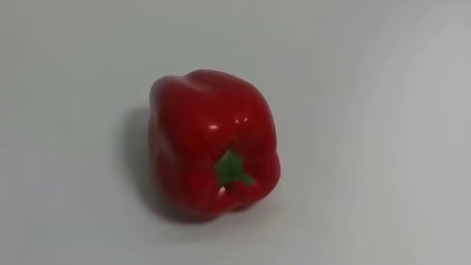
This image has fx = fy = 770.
the lobed red pepper at 211,133 - width - 7.4cm.
the lobed red pepper at 211,133 camera range - 41.4cm.
